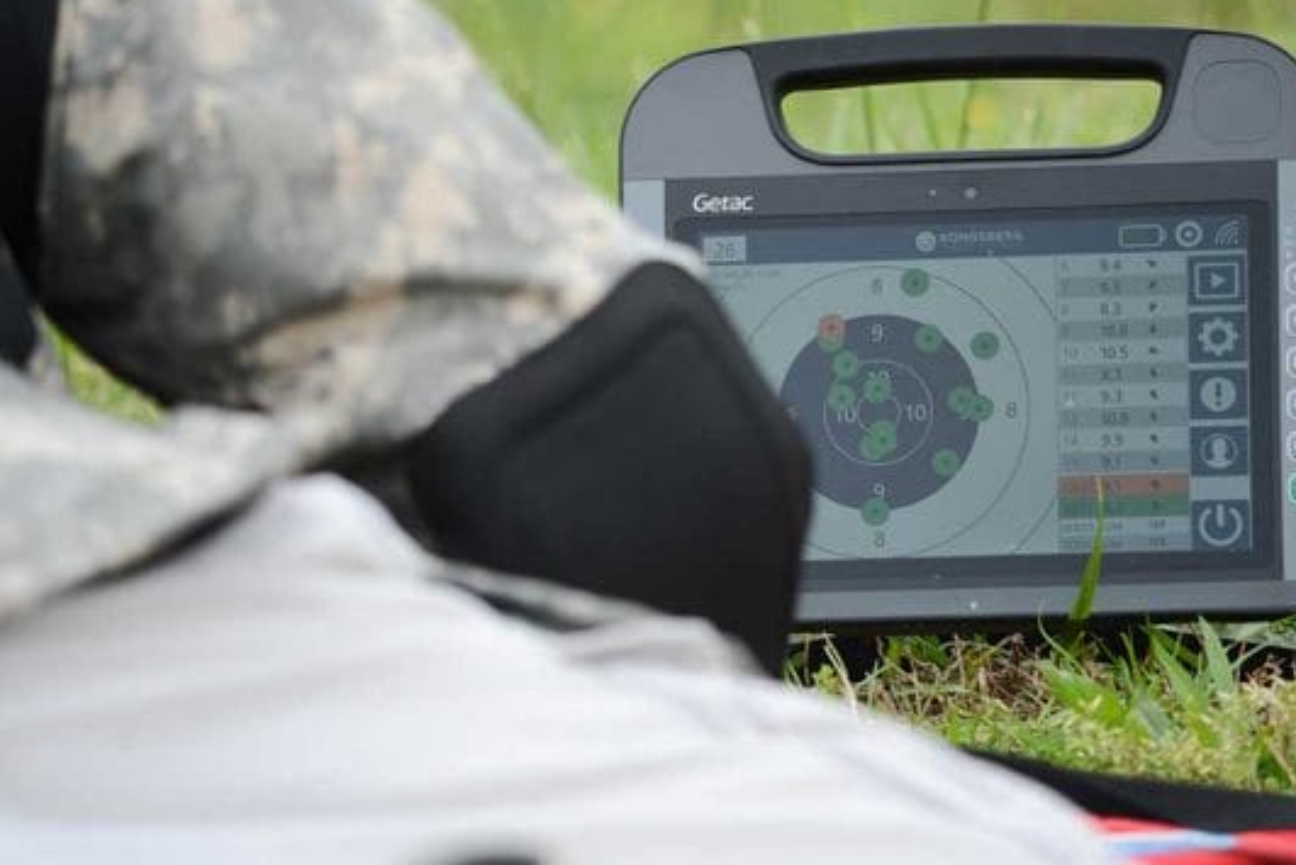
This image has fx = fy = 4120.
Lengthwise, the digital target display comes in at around 20 cm.
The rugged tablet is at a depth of 163 cm.
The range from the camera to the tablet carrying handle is 166 cm.
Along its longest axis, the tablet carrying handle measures 17 cm.
